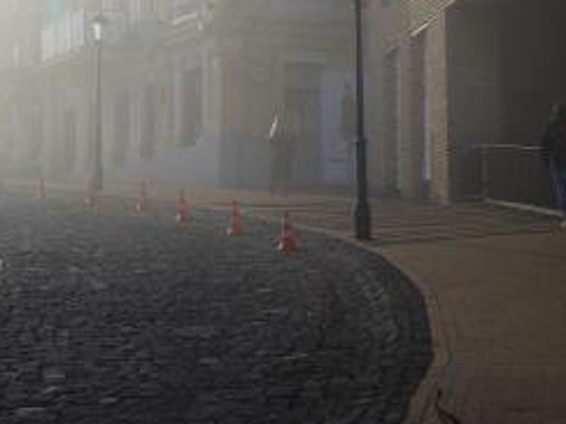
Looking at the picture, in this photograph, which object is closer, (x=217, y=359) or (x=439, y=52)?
(x=217, y=359)

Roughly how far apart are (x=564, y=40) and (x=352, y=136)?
36.3 ft

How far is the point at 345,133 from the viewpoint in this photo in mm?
37028

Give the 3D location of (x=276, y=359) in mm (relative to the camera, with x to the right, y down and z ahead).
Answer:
(-50, 919, 9111)

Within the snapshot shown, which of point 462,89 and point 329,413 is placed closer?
point 329,413

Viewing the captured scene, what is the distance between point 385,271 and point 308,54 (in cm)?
2445

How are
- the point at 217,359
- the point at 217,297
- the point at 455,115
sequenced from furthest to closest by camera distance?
the point at 455,115 → the point at 217,297 → the point at 217,359

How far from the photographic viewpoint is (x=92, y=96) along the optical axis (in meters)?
47.4

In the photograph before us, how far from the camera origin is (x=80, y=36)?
48.0 m

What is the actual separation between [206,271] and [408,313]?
11.5 ft

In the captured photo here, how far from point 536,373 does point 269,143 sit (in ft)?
89.8

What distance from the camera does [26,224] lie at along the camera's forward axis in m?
21.5

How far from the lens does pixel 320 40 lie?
39.1 meters

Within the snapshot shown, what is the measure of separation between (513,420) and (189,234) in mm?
13218

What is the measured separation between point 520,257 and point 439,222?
19.2ft

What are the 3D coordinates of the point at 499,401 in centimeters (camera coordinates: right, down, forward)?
(110, 97, 767)

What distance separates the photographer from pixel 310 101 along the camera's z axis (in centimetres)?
3935

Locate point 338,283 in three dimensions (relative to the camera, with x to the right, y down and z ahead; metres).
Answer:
(0.52, 0.67, 13.95)

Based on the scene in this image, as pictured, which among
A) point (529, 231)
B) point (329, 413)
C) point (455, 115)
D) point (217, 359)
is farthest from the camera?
point (455, 115)

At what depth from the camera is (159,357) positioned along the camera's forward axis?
913 centimetres

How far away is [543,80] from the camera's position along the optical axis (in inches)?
1044

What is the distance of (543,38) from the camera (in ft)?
86.6

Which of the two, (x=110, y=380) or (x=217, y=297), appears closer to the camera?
(x=110, y=380)
